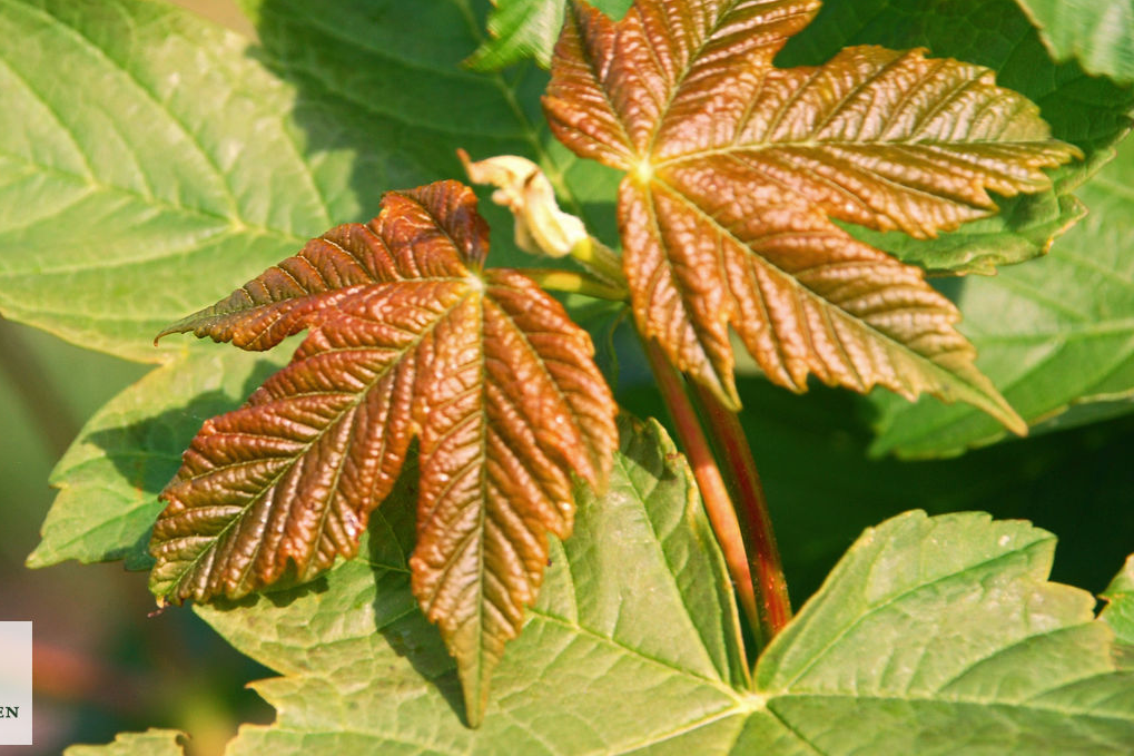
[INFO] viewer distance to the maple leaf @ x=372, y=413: 9.4 inches.
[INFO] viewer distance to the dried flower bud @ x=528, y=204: 9.2 inches.
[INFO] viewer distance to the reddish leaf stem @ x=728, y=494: 10.4 inches.
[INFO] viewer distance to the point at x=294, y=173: 12.7 inches.
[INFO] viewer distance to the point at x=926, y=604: 9.8 inches.
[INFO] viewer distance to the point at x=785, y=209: 9.2 inches.
